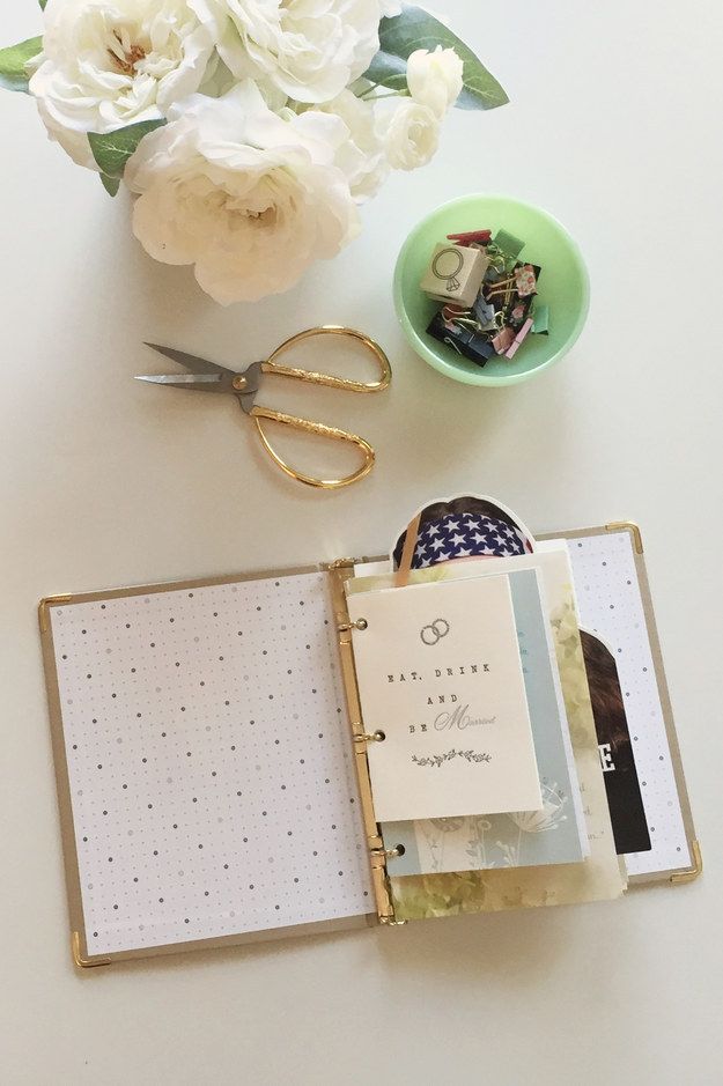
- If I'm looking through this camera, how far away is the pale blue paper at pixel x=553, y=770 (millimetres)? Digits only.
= 880
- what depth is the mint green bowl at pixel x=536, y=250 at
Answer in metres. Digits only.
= 0.931
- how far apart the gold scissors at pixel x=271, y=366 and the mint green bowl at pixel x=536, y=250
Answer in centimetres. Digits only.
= 17.6
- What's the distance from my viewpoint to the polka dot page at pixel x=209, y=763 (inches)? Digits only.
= 36.3
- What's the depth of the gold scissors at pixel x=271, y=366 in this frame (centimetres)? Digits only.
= 92.8
